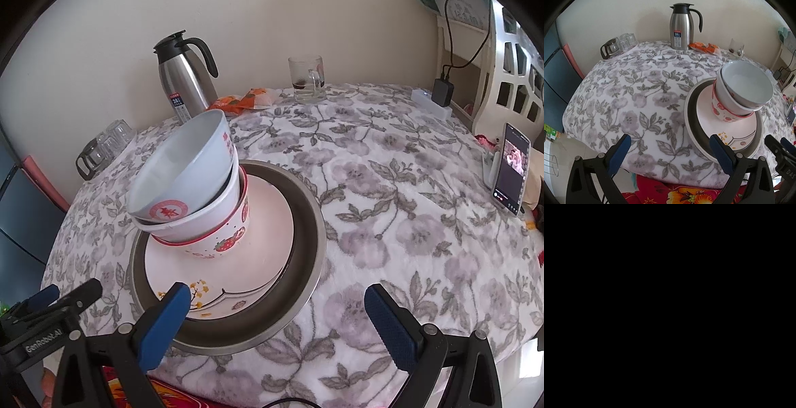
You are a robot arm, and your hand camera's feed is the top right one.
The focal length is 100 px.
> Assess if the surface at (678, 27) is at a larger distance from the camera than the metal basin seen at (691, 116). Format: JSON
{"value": true}
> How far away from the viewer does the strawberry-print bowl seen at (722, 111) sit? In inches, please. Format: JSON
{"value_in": 6.6}
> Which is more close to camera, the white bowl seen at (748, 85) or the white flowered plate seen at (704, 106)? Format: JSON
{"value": "white bowl"}
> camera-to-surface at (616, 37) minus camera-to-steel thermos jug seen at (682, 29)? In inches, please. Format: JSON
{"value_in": 5.8}
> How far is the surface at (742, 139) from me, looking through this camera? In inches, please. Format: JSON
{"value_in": 6.9}
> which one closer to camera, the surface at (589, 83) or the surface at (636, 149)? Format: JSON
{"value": "surface at (636, 149)"}
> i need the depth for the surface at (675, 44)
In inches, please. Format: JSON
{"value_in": 16.9}
